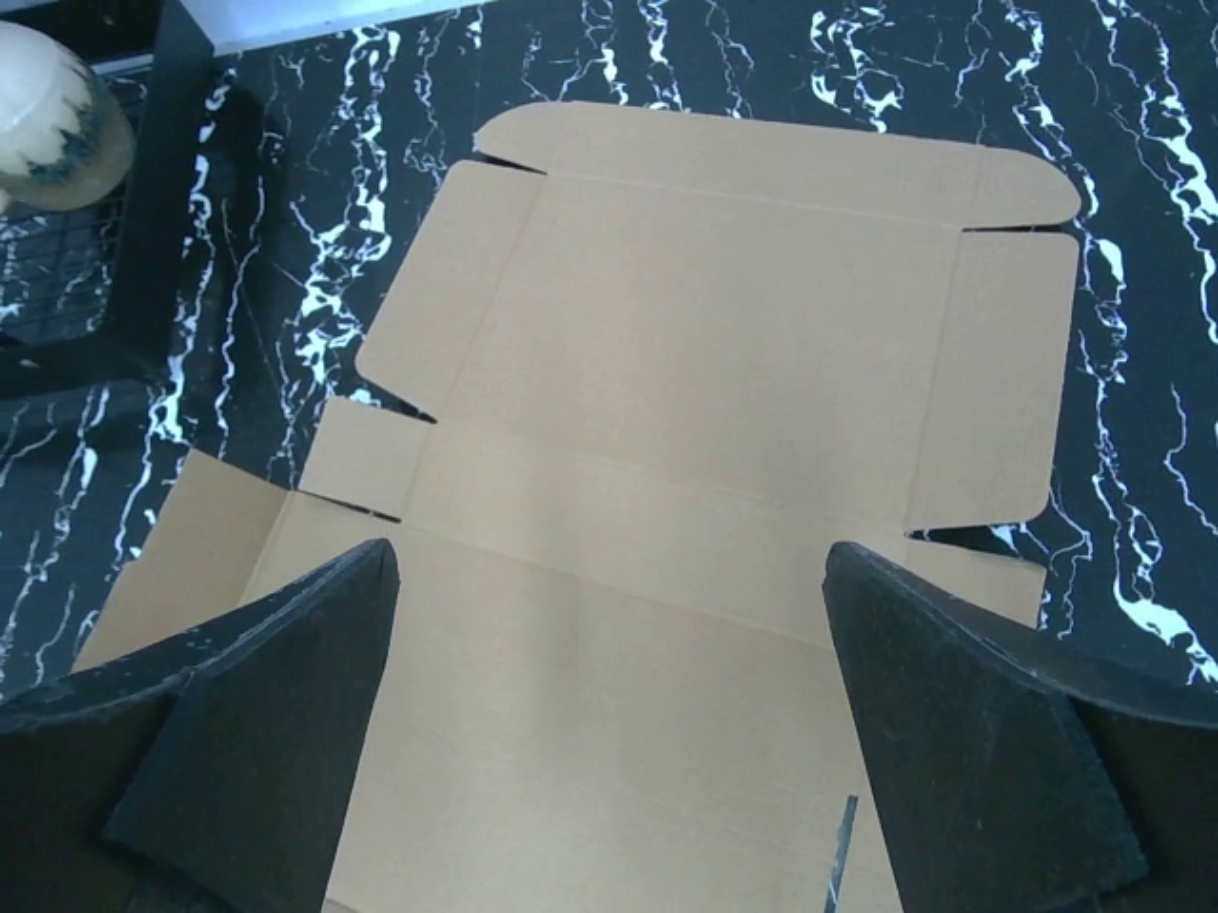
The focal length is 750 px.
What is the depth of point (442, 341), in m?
0.445
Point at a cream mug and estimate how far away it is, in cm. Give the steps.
Pixel: (65, 132)
Edge pixels: (67, 50), (67, 210)
Apparent size = 210 - 50 = 160 px
True size: about 9.7 cm
Distance from the camera = focal length * true size / apparent size = 750 * 9.7 / 160 = 45.5 cm
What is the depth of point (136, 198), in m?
0.466
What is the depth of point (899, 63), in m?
0.456
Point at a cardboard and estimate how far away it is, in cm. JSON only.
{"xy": [708, 350], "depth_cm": 41.1}
